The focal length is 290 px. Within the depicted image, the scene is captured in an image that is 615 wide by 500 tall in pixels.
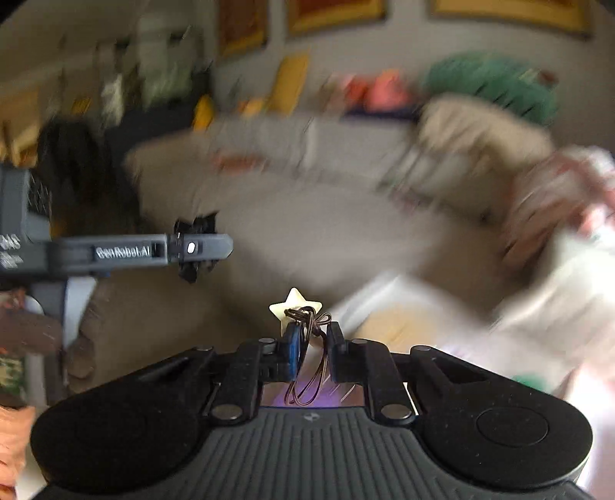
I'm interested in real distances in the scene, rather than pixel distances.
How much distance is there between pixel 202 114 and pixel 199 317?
1575 mm

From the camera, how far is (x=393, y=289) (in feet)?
1.506

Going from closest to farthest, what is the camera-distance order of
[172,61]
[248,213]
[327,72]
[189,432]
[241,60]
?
1. [189,432]
2. [248,213]
3. [327,72]
4. [241,60]
5. [172,61]

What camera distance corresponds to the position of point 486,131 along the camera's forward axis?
0.667 meters

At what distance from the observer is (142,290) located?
1315 mm

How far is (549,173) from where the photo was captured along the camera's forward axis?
1.426 feet

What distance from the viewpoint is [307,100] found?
136.3 centimetres

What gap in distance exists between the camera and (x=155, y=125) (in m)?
1.780

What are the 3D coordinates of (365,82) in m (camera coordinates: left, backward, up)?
(-0.245, -1.113, 0.815)

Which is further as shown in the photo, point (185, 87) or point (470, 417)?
point (185, 87)

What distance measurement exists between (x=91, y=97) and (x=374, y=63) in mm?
2842

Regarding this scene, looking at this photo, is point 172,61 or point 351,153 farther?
point 172,61

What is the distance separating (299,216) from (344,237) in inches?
7.95

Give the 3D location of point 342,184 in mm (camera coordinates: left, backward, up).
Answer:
(-124, -1139, 311)

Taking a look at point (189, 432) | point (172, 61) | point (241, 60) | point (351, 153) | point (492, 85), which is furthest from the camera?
point (172, 61)

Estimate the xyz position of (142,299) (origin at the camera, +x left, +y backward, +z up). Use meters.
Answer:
(0.849, -1.253, -0.194)

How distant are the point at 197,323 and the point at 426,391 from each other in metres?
1.186

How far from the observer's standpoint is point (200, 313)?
116.2 centimetres

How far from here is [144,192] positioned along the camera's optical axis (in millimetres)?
1538

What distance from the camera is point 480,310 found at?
19.00 inches

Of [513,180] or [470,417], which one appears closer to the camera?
[470,417]

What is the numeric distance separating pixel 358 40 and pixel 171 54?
2100mm

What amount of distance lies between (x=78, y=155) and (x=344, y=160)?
2272mm
